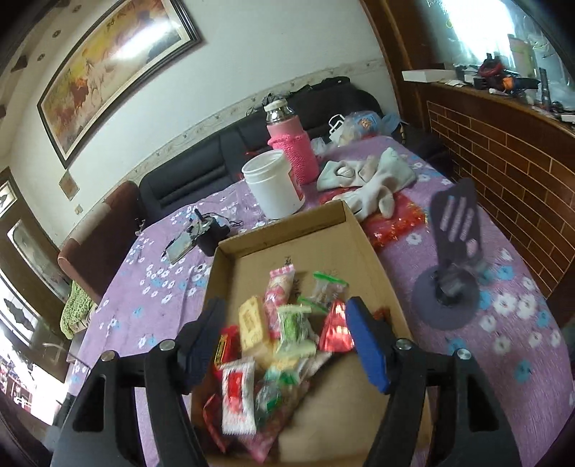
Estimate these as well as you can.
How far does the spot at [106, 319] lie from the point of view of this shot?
approximately 0.39 m

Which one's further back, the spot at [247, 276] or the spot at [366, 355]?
the spot at [247, 276]

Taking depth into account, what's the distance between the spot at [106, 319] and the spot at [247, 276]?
approximately 0.42 m

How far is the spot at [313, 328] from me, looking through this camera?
approximately 0.21 m

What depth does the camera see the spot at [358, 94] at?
approximately 1.12 m

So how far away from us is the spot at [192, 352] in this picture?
approximately 0.07 m

